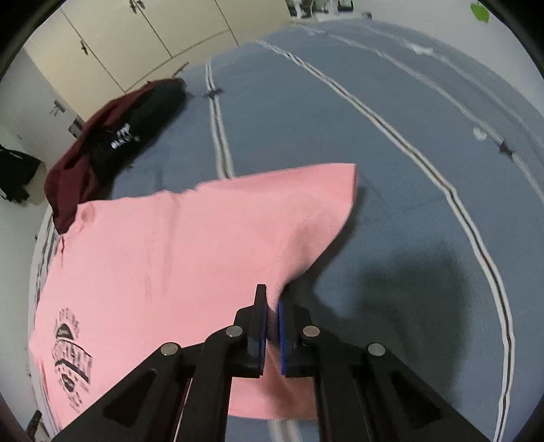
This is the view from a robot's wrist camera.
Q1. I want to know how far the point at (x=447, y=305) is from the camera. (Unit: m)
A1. 0.10 m

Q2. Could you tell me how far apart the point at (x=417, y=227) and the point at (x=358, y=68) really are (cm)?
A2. 31 cm

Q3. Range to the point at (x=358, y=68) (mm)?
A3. 256 mm

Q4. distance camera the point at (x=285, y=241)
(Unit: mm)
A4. 147 mm

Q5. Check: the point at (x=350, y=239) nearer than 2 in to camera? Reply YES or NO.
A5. NO

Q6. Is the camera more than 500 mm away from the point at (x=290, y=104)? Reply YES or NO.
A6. NO

